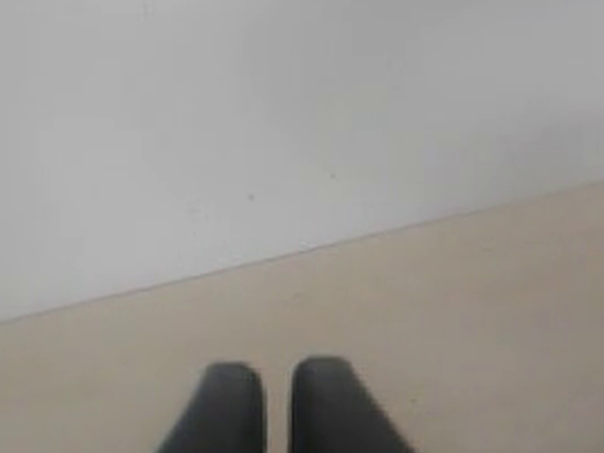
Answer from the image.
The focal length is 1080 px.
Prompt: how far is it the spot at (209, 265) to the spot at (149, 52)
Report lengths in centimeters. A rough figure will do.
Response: 15

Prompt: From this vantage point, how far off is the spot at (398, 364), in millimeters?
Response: 570

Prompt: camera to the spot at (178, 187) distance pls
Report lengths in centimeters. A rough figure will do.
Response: 67

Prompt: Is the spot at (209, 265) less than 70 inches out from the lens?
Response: yes

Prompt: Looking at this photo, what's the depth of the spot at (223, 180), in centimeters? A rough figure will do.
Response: 68

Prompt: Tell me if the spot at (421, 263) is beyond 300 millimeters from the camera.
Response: yes

